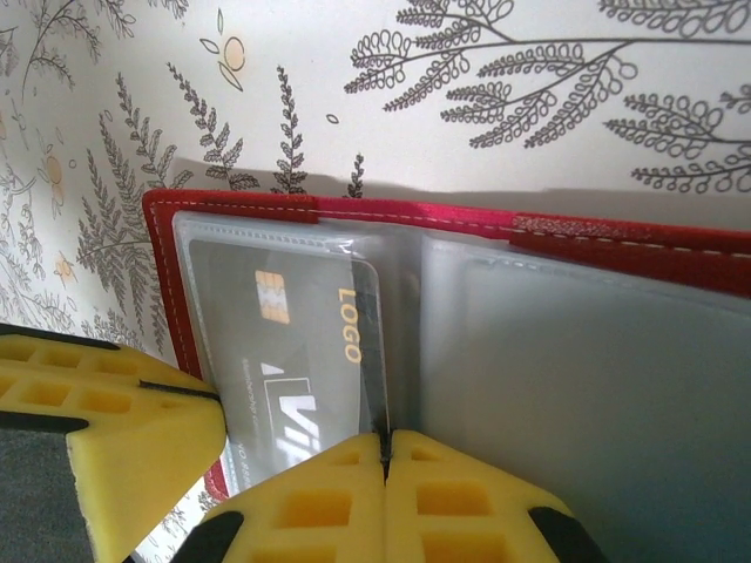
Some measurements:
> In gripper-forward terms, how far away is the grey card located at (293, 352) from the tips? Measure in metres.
about 0.018 m
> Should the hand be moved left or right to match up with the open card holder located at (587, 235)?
right
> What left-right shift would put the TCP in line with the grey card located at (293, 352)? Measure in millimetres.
20 mm to the left
